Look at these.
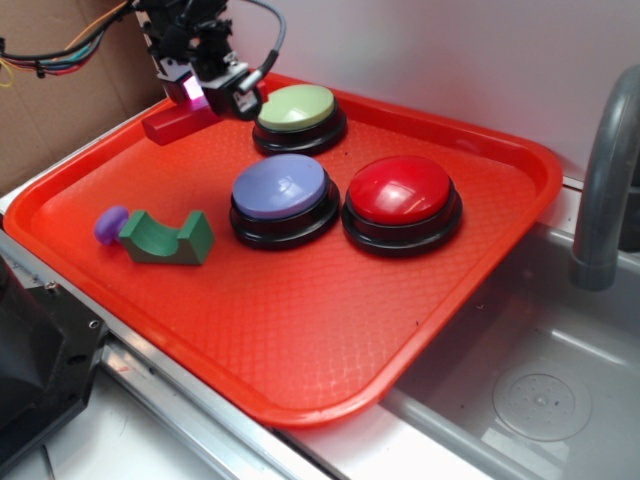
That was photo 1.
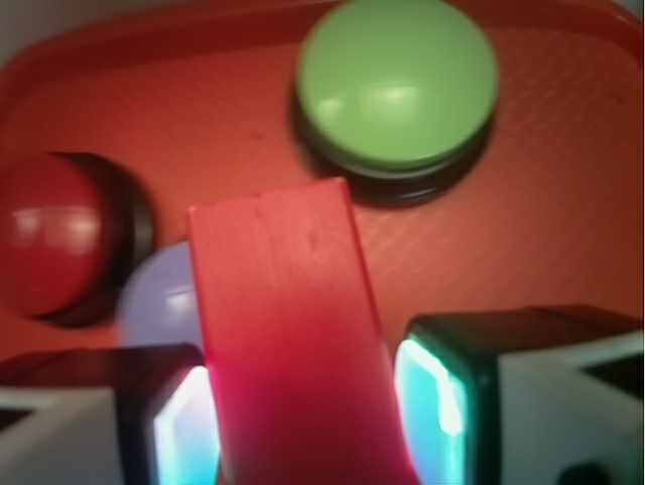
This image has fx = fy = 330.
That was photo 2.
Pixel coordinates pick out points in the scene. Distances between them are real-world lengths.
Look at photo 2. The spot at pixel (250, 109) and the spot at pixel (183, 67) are 48 mm apart.
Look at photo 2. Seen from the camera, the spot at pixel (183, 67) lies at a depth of 175 mm.
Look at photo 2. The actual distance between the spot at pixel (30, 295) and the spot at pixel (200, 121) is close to 114 mm.
